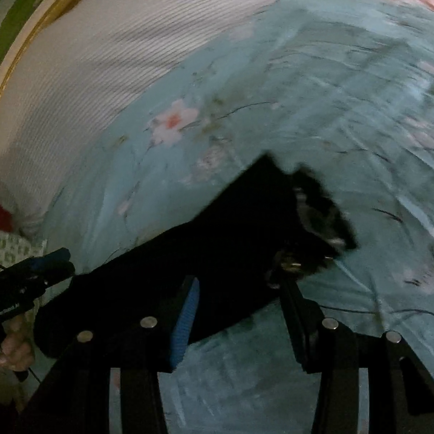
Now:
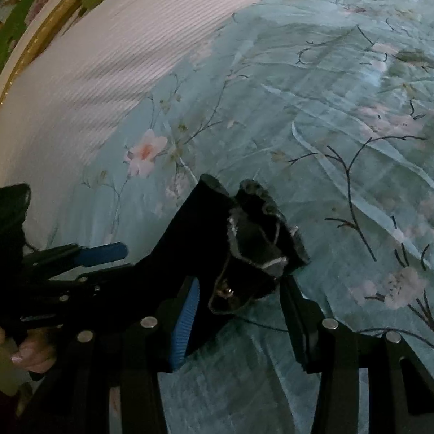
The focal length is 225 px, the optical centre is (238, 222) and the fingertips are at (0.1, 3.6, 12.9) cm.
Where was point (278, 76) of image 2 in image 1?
[326, 71]
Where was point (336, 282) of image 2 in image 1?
[380, 265]
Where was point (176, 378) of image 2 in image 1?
[197, 357]
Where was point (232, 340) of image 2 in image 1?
[271, 317]
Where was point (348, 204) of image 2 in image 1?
[393, 199]
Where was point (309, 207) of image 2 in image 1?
[358, 198]
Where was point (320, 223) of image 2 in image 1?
[368, 212]
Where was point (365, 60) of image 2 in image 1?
[411, 74]
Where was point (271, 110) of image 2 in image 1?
[320, 102]
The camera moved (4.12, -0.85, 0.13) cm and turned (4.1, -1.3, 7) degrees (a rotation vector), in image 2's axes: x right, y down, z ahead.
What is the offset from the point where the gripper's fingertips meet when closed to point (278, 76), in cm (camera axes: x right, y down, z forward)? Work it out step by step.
Same point in image 1: (326, 71)
Lens distortion: too large to triangulate
Estimated depth ≈ 21.4 cm
Right of the camera ≈ 4.6 cm
Down from the camera ≈ -16.7 cm
From the fingertips = (right, down, depth) - fingertips = (4.6, -16.7, 21.4) - (0.1, 3.6, 12.9) = (4.5, -20.3, 8.5) cm
Between the fingers? no
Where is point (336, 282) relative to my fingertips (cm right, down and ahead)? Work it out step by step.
Same point in image 1: (380, 265)
Lens distortion: too large to triangulate
Estimated depth ≈ 11.4 cm
Right of the camera ≈ 5.5 cm
Down from the camera ≈ 3.3 cm
From the fingertips = (right, down, depth) - fingertips = (5.5, 3.3, 11.4) - (0.1, 3.6, 12.9) = (5.4, -0.3, -1.5) cm
Between the fingers? no
